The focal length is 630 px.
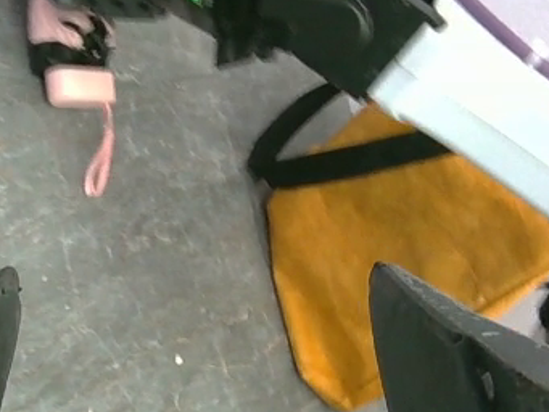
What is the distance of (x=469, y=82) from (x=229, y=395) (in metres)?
0.336

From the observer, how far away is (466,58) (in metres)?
0.321

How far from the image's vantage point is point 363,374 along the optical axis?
2.059 ft

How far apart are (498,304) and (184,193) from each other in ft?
0.968

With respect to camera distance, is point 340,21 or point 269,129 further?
point 269,129

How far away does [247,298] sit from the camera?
600 millimetres

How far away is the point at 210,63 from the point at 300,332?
29.6cm

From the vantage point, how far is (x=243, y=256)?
0.616 meters

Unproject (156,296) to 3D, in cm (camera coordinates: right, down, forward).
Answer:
(-9.5, 7.3, 50.2)

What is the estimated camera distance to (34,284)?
41.1 centimetres

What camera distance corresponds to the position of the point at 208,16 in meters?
0.336

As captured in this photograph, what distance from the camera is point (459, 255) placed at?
58.4 cm

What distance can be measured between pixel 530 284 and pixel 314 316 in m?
0.195

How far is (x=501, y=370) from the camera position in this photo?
9.0cm

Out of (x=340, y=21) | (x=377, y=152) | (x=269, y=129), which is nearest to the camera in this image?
(x=340, y=21)

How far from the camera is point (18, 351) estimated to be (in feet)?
1.265

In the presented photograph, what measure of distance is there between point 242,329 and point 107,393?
0.561 ft

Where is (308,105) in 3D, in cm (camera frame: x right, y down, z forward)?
(3.5, -11.0, 69.8)

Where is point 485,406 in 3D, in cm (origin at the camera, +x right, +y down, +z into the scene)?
(3.0, 2.9, 9.3)

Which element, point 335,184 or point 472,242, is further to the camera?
point 335,184

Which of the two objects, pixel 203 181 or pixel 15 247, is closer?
pixel 15 247

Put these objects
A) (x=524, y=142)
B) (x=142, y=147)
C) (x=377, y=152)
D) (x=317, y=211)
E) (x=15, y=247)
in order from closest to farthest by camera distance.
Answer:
(x=524, y=142)
(x=15, y=247)
(x=142, y=147)
(x=377, y=152)
(x=317, y=211)

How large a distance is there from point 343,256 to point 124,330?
0.784 ft
